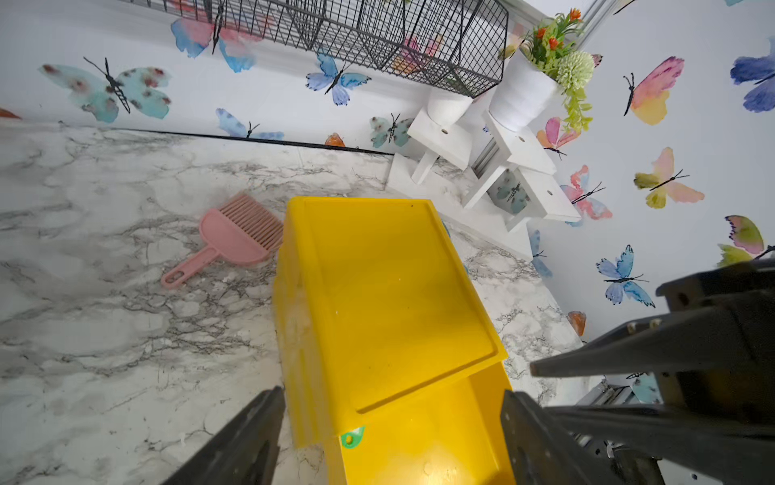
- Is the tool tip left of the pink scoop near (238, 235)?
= no
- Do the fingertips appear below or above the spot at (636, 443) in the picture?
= above
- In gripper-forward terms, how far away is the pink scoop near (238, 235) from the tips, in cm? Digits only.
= 34.7
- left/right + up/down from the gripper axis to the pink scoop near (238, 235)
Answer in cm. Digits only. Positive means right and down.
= (-25.3, 10.0)
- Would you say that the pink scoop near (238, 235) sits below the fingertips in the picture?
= no
